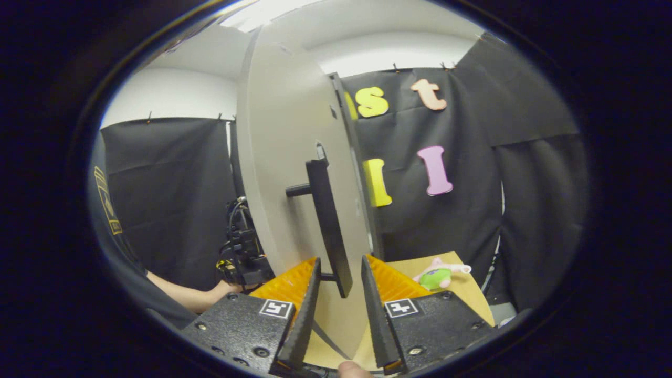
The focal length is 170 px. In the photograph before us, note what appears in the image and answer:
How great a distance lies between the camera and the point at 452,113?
69.7cm

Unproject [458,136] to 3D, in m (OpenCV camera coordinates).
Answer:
(0.676, -0.357, 0.712)

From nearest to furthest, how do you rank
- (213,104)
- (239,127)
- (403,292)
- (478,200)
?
(403,292) → (239,127) → (478,200) → (213,104)

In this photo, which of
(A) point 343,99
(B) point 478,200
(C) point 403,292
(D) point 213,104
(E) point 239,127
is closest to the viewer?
(C) point 403,292

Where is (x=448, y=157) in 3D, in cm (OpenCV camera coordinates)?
(60.4, -22.2, 76.0)

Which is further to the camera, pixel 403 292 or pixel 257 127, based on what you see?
pixel 257 127

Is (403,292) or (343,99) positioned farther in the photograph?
(343,99)

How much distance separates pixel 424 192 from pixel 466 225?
0.349 metres

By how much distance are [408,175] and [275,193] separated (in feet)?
2.836

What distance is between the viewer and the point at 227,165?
3.368 ft

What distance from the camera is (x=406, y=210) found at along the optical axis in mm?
874

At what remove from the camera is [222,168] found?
987 millimetres

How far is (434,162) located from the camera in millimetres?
799

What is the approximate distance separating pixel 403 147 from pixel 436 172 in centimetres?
24.1

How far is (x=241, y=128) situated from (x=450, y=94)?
3.734 ft

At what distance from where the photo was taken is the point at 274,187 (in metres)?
0.131

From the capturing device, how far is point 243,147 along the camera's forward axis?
0.369ft

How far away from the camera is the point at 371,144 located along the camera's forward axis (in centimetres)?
94.0

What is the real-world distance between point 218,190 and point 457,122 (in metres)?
1.554

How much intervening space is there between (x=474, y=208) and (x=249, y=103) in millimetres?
1051

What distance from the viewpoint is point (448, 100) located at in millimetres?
696

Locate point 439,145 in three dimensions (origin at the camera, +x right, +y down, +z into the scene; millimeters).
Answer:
(561, -297, 776)
